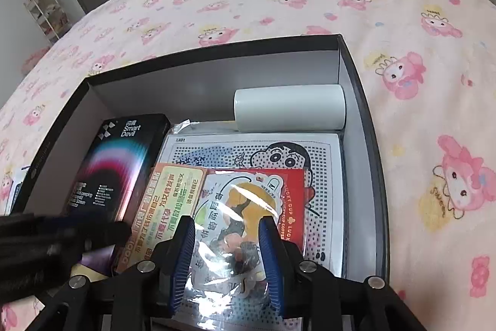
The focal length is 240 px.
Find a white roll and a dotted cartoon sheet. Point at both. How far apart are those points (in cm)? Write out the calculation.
White roll: at (290, 108), depth ≈ 19.5 cm
Dotted cartoon sheet: at (321, 159), depth ≈ 17.9 cm
Offset in the image plane ≈ 4.9 cm
Depth offset = 19.5 − 17.9 = 1.6 cm
Total distance = √(offset in the image plane² + depth offset²) = √(4.9² + 1.6²) = 5.2 cm
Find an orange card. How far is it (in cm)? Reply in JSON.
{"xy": [173, 197], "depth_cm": 19.9}
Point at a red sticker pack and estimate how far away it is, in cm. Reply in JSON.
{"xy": [251, 202], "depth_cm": 17.6}
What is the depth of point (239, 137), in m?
0.21
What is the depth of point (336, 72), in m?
0.18
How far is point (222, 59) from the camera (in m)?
0.20
